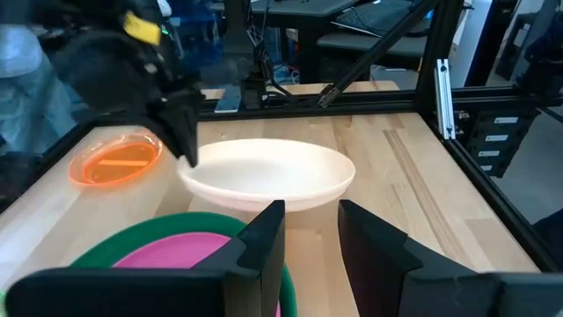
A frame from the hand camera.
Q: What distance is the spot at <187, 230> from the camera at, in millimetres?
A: 344 mm
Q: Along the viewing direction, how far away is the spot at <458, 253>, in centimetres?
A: 33.4 cm
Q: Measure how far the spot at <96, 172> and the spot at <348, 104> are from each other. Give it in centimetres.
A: 50.8 cm
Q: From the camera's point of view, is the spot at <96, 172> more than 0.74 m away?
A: No
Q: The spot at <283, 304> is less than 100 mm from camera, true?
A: No
